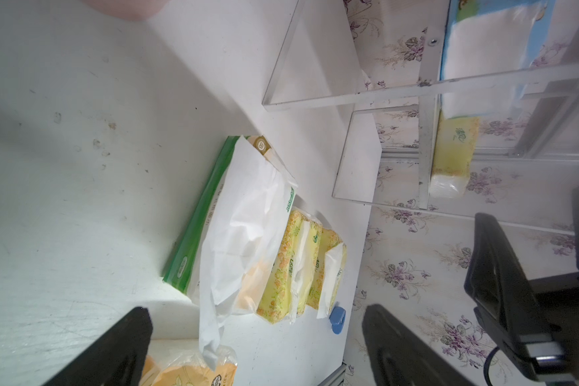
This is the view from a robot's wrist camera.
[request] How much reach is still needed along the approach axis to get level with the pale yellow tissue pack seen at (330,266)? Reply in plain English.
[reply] In the pointing direction, the distance still to close between the jaws and the pale yellow tissue pack seen at (330,266) is 8.3 in.
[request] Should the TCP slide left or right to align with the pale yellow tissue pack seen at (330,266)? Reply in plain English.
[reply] With respect to the fingers, the pale yellow tissue pack seen at (330,266) is located on the right.
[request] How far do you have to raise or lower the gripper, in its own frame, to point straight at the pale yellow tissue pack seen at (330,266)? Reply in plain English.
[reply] The up/down move of the end effector in its own frame that lines it up with the pale yellow tissue pack seen at (330,266) is 7.2 in down.
